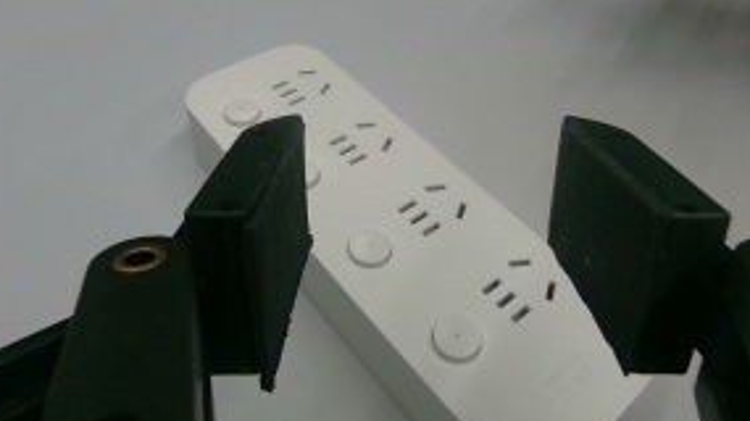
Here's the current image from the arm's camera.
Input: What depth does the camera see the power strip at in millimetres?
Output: It's 184 mm away.
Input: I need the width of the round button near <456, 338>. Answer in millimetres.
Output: 15 mm, roughly.
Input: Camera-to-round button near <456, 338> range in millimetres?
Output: The depth is 170 mm.
